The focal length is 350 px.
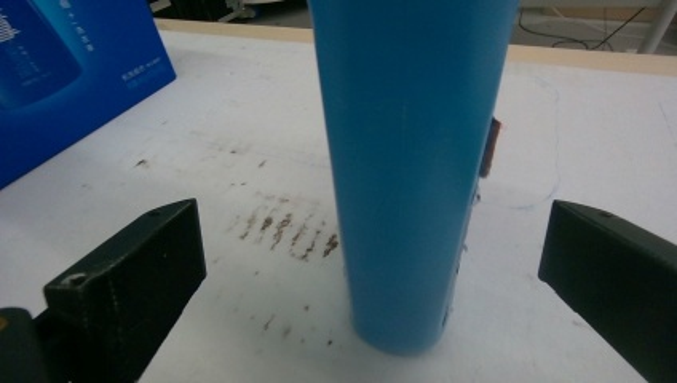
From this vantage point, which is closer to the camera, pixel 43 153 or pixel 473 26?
pixel 473 26

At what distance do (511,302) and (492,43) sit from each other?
14.3 cm

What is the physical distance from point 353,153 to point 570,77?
0.319 metres

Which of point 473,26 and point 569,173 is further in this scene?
point 569,173

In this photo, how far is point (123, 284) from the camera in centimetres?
6.4

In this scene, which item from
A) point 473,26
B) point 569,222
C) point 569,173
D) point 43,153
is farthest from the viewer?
point 43,153

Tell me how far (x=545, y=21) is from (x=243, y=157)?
81.55 inches

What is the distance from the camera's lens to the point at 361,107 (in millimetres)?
75

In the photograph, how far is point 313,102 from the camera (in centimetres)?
32.1

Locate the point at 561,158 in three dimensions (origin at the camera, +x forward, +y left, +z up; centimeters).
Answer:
(23.7, -15.3, 2.2)

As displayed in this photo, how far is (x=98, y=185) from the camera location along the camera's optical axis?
26.4 cm

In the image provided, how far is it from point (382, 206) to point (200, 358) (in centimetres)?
13.0

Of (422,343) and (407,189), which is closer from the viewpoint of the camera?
(407,189)

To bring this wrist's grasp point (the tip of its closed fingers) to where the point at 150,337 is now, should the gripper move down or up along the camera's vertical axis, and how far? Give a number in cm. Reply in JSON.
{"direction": "down", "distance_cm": 2.4}

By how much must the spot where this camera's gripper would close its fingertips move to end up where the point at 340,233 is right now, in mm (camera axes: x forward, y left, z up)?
(4, 8, -8)

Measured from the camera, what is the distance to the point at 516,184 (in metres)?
0.224

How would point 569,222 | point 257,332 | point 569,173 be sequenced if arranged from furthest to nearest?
point 569,173 → point 257,332 → point 569,222

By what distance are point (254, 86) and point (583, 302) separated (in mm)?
335

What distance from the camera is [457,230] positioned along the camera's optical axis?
0.101m

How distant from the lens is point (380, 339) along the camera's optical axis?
0.149 meters

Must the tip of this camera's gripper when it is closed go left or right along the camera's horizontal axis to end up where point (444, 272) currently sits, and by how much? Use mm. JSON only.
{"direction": "right", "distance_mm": 25}

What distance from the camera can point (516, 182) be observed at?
0.737 ft

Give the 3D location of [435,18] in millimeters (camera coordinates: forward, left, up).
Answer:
(61, -17, 30)

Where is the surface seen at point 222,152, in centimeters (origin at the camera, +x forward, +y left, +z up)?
(27.9, 9.3, 3.1)

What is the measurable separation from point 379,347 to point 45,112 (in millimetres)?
319

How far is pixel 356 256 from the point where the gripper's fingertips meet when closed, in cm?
1.5

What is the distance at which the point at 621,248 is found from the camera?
0.072 meters
